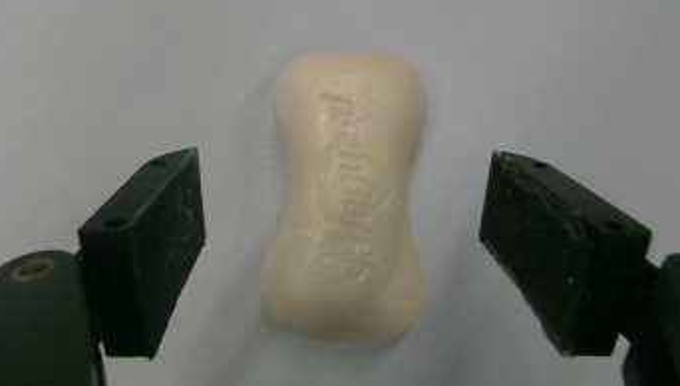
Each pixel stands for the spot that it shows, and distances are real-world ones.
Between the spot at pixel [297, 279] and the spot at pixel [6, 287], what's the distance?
75 millimeters

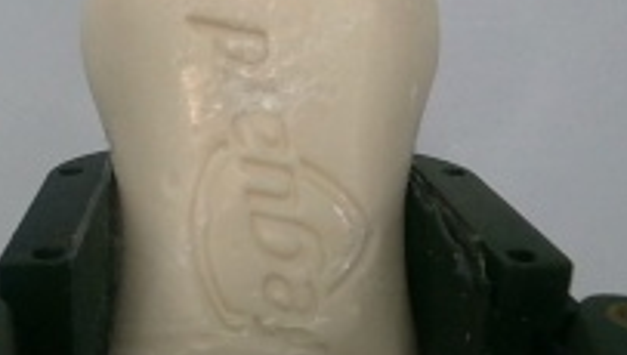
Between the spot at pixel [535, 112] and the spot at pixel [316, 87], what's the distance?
132 millimeters

